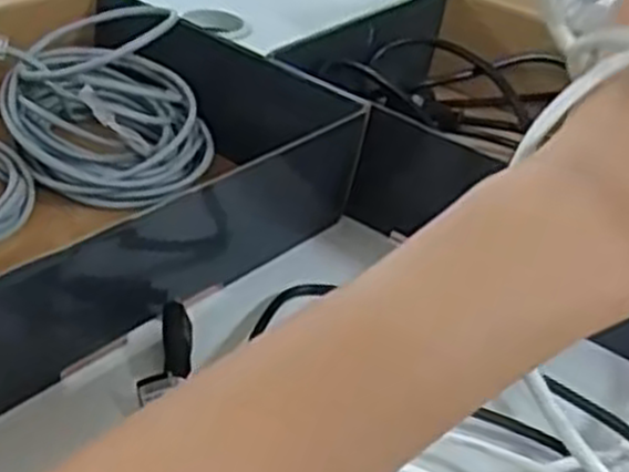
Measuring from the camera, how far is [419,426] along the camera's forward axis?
0.807 feet

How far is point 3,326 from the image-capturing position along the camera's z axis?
1.324ft

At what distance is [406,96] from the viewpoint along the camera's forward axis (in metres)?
0.635

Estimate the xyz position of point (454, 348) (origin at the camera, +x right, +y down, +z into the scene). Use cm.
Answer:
(3.6, 3.0, 24.3)

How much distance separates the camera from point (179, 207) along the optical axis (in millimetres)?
497

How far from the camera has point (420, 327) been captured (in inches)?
9.55

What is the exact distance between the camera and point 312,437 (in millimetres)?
239

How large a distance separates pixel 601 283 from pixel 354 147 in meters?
0.304

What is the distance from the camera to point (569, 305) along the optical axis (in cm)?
24.4

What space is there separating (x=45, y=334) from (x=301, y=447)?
0.231m

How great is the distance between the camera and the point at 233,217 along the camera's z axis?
1.713 feet

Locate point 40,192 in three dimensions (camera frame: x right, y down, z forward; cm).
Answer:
(-16.1, -2.6, 49.7)

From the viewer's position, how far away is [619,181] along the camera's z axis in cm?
24.5

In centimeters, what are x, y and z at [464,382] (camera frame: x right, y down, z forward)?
(3.9, 4.0, 24.6)
